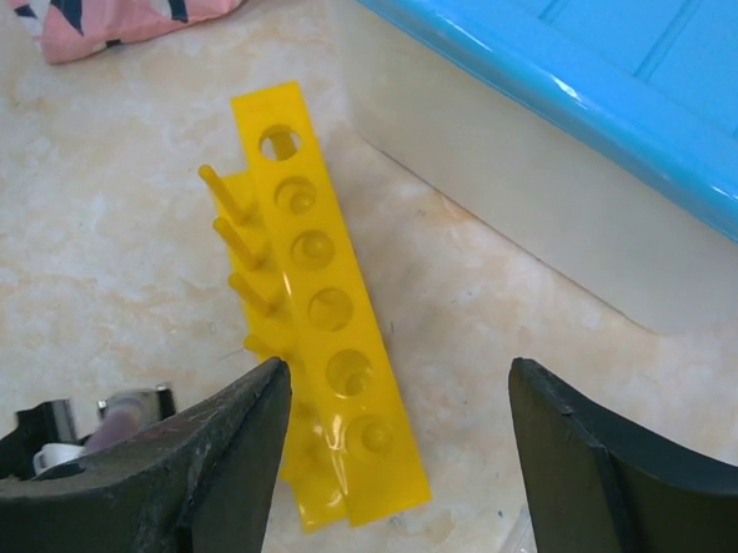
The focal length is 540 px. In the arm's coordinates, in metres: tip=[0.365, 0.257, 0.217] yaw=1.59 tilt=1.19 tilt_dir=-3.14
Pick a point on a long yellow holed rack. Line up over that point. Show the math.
Long yellow holed rack: pixel (352, 469)
Spot straight below the gripper: (395, 410)
Error right in the image ≈ -0.019 m
Error up in the image ≈ -0.027 m
Image right, in the arm's axes = (cos(yaw), sin(yaw)) = (cos(1.59), sin(1.59)) = (-0.019, 1.000)
Image up, in the arm's axes = (-sin(yaw), cos(yaw)) = (-1.000, -0.019)
Move = error right * image right + error up * image up = -0.019 * (-0.019, 1.000) + (-0.027) * (-1.000, -0.019) = (0.027, -0.018) m
New position = tip + move = (0.365, 0.257) + (0.027, -0.018) = (0.392, 0.239) m
Distance to move = sqrt(0.027^2 + (-0.018)^2) = 0.032 m
Lined up before moving (within 0.02 m)? 0.032 >= 0.02, so no
